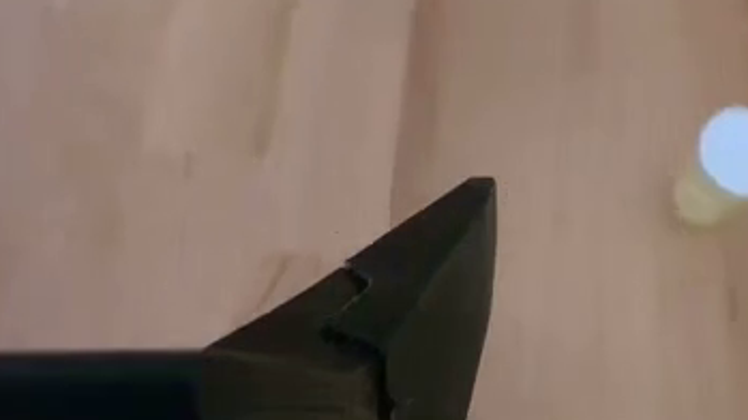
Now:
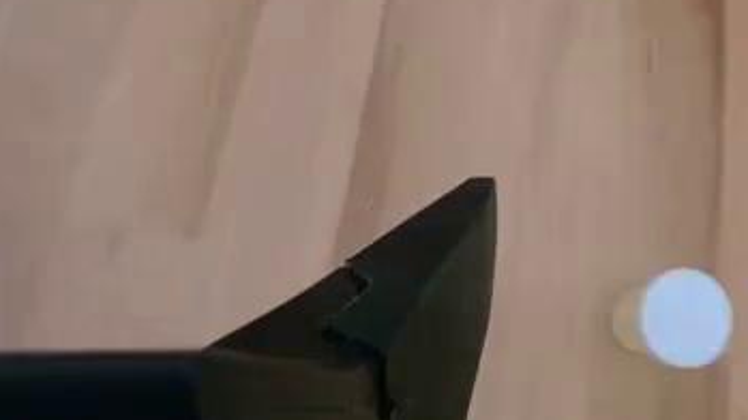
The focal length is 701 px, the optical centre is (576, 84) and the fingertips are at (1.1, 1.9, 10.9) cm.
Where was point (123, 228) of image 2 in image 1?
[194, 151]
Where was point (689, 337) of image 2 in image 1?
out of view
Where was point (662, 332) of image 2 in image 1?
[719, 165]
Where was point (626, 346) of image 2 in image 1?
[683, 220]
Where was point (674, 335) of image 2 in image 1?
[733, 166]
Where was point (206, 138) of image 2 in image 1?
[266, 65]
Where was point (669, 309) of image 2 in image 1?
[726, 144]
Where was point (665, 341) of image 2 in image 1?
[725, 172]
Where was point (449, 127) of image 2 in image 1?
[495, 33]
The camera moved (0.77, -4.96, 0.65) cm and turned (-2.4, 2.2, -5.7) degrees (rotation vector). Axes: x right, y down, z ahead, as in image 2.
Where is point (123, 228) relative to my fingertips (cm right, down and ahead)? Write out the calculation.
Same point in image 1: (194, 151)
Lens distortion: small
Without the rotation = (194, 151) rotated by (2.4, -2.2, 5.7) degrees = (156, 82)
Disparity in y = 82 - 228 = -146 px
Pixels from centre = 82 - 84 = -2 px
Depth = (focal length × move down - pixels from centre × move ahead) / disparity = (701 × (-4.96) - (-2) × 0.65) / (-146) = (-3476.96 - (-1.3)) / (-146) = -3475.66 / (-146) = 23.8 cm
Right of the camera ≈ -15.6 cm
Down from the camera ≈ 4.9 cm
From the fingertips = (right, down, depth) - fingertips = (-15.6, 4.9, 23.8) - (1.1, 1.9, 10.9) = (-16.7, 3.0, 12.9) cm
Between the fingers? no
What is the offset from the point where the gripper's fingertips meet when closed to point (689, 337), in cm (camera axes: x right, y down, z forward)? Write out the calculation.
Same point in image 1: out of view, so can't triangulate
Depth by eye ≈ 19.3 cm
Right of the camera = (x - centre x) × depth / focal length = (689 - 576) × 19.3 / 701 = 3.1 cm
Down from the camera = (y - centre y) × depth / focal length = (337 - 84) × 19.3 / 701 = 7.0 cm
From the fingertips = (right, down, depth) - fingertips = (3.1, 7.0, 19.3) - (1.1, 1.9, 10.9) = (2.0, 5.1, 8.4) cm
Between the fingers? no
